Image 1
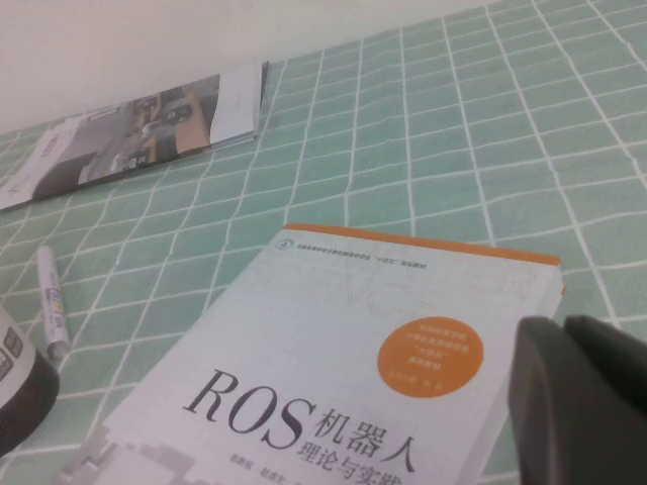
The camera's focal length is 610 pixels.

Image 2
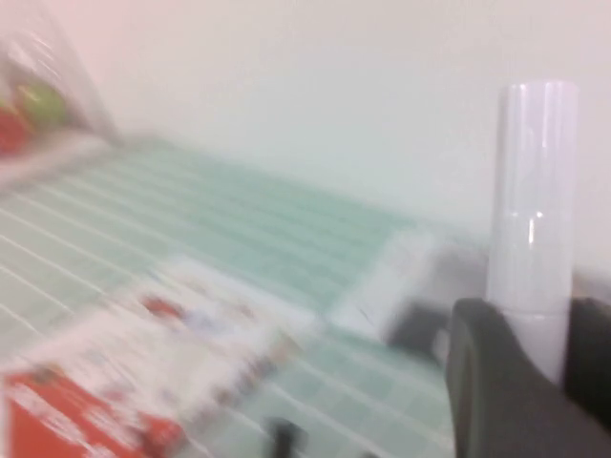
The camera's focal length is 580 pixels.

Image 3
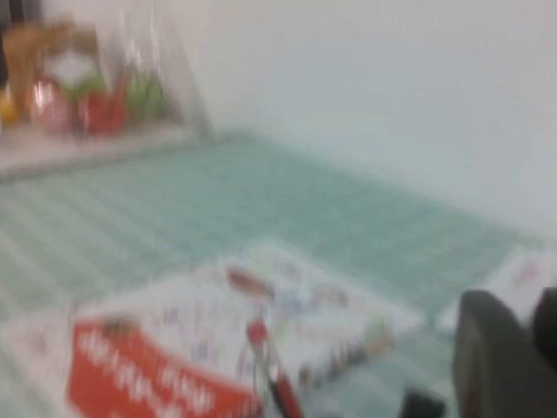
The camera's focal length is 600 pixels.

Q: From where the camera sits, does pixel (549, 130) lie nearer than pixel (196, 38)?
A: Yes
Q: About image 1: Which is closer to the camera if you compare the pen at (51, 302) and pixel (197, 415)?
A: Pixel (197, 415)
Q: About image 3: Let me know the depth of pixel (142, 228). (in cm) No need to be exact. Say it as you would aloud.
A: Sixty-five centimetres
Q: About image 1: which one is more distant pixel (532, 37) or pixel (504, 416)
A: Pixel (532, 37)
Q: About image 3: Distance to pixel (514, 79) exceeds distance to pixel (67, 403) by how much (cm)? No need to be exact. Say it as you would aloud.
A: Twenty-five centimetres
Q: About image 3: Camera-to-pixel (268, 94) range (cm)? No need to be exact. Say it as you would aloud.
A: Ninety-three centimetres
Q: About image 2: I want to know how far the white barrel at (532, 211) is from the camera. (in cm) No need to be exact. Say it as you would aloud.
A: Eleven centimetres
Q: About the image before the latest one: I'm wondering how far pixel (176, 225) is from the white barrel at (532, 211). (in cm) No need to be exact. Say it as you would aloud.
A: Seventy-two centimetres
